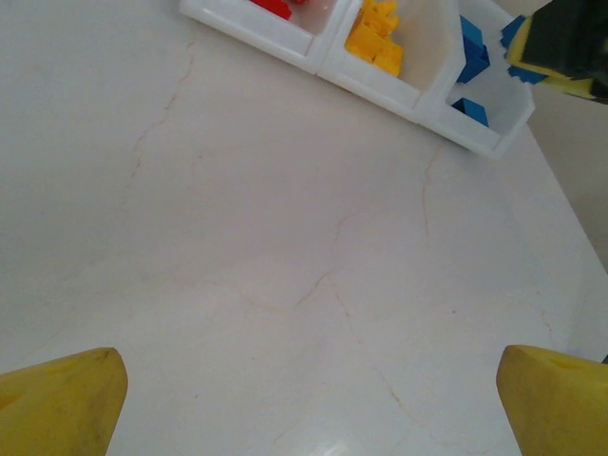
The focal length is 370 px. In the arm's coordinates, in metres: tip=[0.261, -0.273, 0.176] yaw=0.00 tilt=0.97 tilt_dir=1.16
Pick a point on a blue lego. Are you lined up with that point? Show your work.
Blue lego: pixel (473, 109)
Where the gripper would land if lowered straight down: (176, 381)
Offset right in the image ≈ 0.282 m
Offset up in the image ≈ 0.284 m
Image right, in the arm's axes = (cos(yaw), sin(yaw)) = (cos(0.00), sin(0.00)) = (1.000, 0.000)
Image up, in the arm's axes = (-sin(yaw), cos(yaw)) = (0.000, 1.000)
Move = offset right × image right + offset up × image up = 0.282 × (1.000, 0.000) + 0.284 × (0.000, 1.000) = (0.282, 0.284) m
Target = tip + move = (0.261, -0.273) + (0.282, 0.284) = (0.543, 0.011) m
Length of the move = √(0.282² + 0.284²) = 0.400 m
Lined up (within 0.02 m)? 0.400 ≥ 0.02, so no
